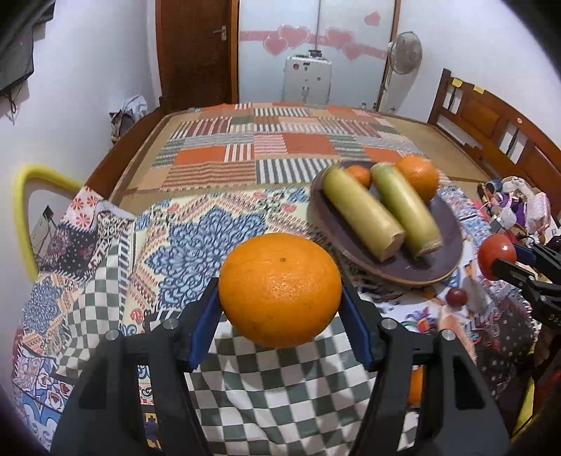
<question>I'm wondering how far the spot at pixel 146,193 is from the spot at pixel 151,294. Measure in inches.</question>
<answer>roughly 19.6 inches</answer>
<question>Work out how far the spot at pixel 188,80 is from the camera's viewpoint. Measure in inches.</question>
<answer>roughly 75.2 inches</answer>
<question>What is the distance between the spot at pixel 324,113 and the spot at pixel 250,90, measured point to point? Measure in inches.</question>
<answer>roughly 41.8 inches</answer>
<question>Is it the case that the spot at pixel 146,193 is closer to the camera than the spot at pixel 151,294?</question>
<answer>nope</answer>
